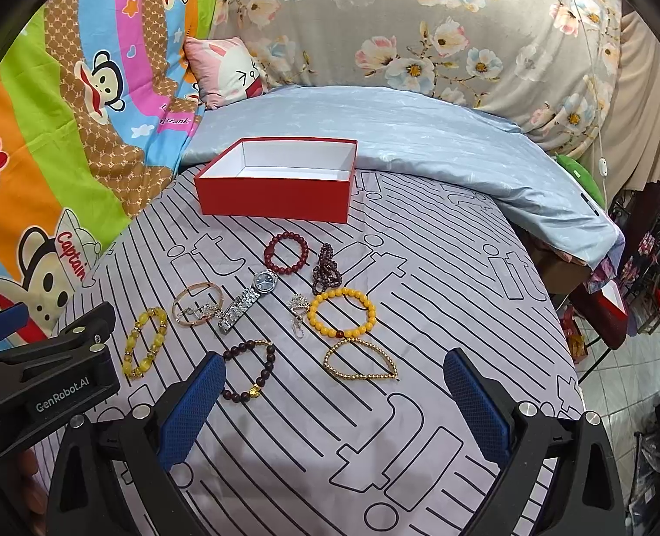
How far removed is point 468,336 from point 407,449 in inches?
5.23

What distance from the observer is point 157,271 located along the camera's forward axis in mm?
299

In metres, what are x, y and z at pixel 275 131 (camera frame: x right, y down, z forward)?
(-0.131, -0.326, 0.578)

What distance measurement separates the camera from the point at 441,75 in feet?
2.964

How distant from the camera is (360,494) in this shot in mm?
145

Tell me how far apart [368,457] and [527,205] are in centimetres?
57.5

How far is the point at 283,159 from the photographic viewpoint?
49.7 cm

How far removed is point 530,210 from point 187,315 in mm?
656

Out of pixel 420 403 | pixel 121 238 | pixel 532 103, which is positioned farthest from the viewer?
pixel 532 103

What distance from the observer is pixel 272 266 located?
305 millimetres

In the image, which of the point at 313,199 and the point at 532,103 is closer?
the point at 313,199

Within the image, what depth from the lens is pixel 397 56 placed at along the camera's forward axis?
880 millimetres

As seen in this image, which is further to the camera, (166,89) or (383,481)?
(166,89)

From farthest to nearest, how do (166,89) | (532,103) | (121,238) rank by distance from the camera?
(532,103), (166,89), (121,238)

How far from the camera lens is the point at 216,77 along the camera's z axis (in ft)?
2.535

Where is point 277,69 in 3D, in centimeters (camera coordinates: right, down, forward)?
(-25.0, -93.6, 99.7)

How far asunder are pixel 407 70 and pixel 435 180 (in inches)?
33.01

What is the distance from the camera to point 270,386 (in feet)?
0.695

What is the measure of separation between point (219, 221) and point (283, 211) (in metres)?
0.100

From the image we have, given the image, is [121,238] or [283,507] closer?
[283,507]

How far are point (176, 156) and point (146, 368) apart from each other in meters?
0.492

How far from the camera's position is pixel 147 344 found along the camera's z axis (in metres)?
0.229

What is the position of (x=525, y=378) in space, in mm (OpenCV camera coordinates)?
(201, 111, 206)
